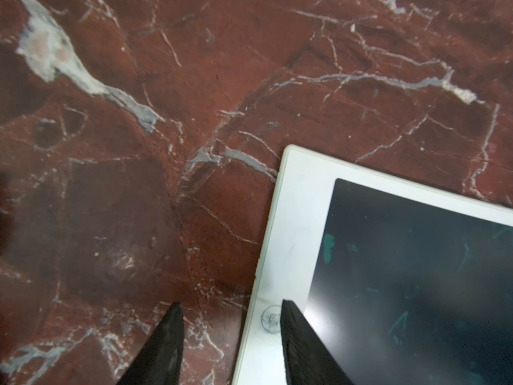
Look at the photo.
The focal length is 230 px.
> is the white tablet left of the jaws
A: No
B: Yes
A
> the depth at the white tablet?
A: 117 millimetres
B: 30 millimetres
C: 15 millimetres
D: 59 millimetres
A
